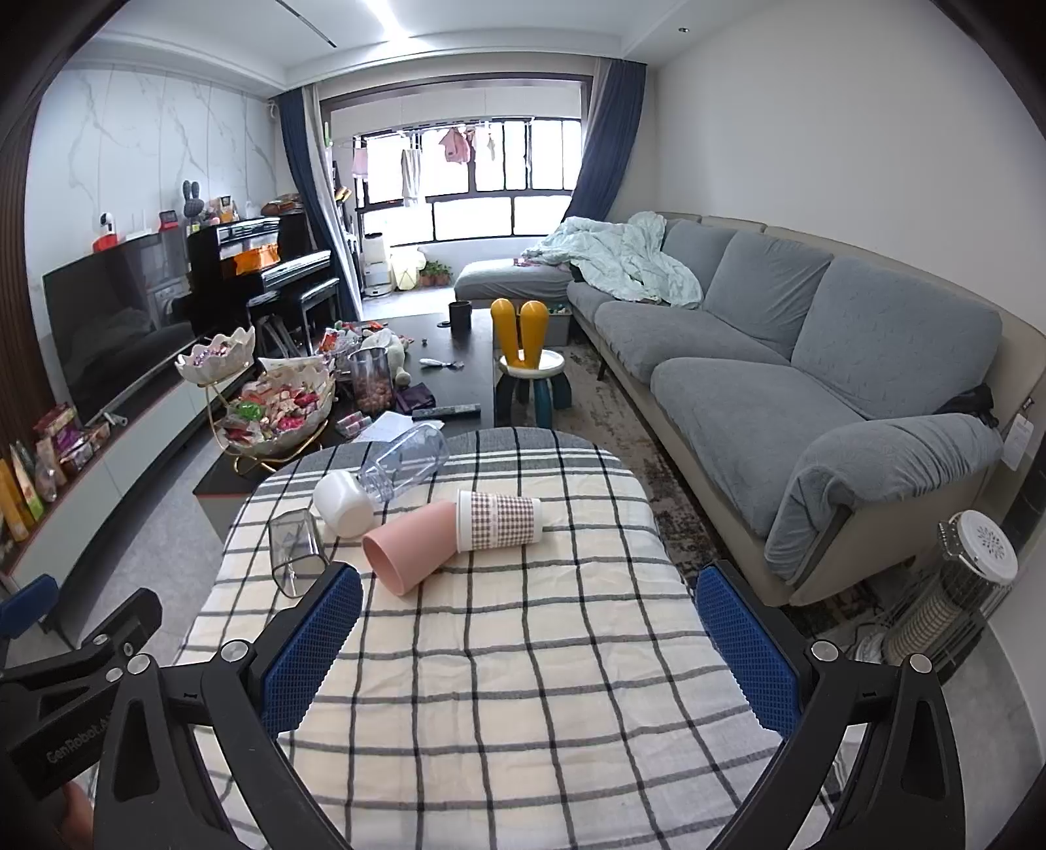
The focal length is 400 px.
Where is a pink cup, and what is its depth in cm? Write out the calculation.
Location: (416, 544)
Edges: (404, 515), (432, 572)
Apparent size = √((432 - 404)² + (572 - 515)²) = 64 px
Physical size ≈ 6.4 cm
Distance from the camera = focal length · physical size / apparent size = 400 · 6.4 / 64 = 40.0 cm
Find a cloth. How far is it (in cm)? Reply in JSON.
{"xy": [622, 261], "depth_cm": 206.3}
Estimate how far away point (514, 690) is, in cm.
30.6
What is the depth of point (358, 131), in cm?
286.8
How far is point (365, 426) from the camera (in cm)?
83.3
